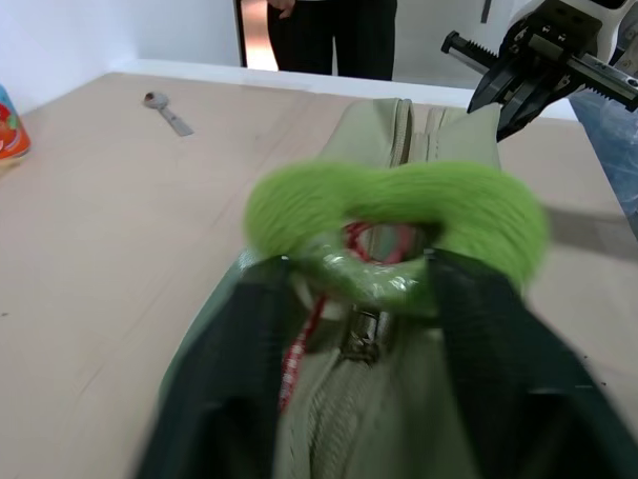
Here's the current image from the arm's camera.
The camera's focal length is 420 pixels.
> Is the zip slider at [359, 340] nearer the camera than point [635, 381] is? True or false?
true
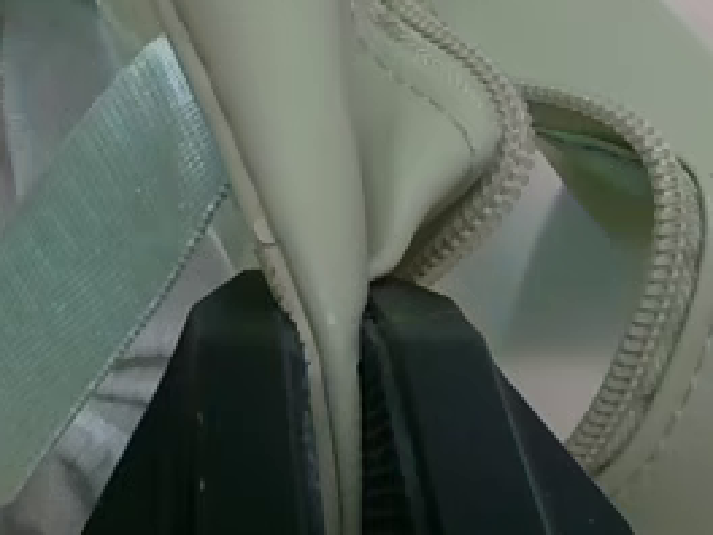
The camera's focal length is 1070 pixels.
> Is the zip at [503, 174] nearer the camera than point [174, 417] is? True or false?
false
